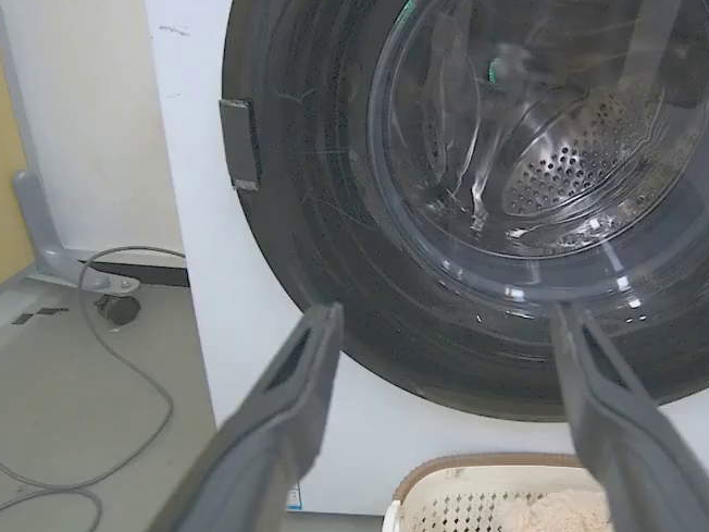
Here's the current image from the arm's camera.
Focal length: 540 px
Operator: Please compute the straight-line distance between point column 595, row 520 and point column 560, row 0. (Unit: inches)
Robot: approx. 18.5 in
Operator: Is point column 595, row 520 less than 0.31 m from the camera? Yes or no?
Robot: no
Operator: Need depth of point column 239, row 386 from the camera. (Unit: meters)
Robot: approx. 0.572 m
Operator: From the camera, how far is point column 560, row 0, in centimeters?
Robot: approx. 39.0 cm
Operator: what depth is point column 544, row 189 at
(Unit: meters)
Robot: approx. 0.474 m
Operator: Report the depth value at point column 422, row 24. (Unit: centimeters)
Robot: approx. 40.6 cm
